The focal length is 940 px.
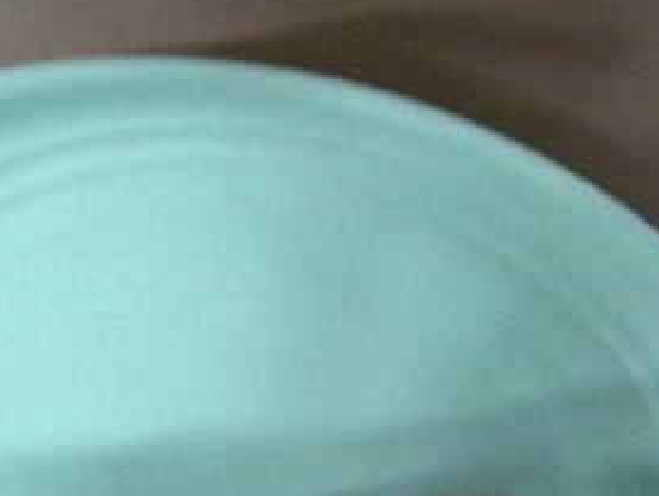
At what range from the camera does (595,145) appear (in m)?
0.136

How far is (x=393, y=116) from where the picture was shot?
11.1cm

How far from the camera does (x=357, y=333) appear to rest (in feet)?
0.476

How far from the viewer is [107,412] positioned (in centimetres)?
15.7

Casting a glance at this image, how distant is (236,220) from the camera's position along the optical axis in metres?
0.136

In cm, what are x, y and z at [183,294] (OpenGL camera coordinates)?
(-2.1, -0.7, -14.5)

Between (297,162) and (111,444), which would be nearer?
(297,162)

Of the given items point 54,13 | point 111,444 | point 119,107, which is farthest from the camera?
point 111,444

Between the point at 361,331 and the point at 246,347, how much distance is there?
0.061ft

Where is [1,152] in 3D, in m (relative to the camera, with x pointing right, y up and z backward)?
(-0.042, 0.012, -0.128)

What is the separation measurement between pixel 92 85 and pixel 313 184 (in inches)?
1.23

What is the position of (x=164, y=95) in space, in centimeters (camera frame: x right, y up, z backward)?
(-1.9, 1.8, -11.6)

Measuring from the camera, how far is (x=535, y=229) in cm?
12.4

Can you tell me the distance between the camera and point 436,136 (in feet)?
0.364

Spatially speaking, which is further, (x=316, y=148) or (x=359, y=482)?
(x=359, y=482)

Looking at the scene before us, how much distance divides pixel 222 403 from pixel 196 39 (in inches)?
2.25

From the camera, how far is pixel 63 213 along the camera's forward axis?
0.136 meters

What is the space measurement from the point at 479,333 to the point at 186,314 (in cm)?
4.5

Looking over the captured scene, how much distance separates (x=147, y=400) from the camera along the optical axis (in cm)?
15.5

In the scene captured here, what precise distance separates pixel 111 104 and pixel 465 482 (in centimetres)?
8.4

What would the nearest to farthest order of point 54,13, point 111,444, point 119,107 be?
point 119,107, point 54,13, point 111,444

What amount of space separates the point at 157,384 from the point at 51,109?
0.172 feet
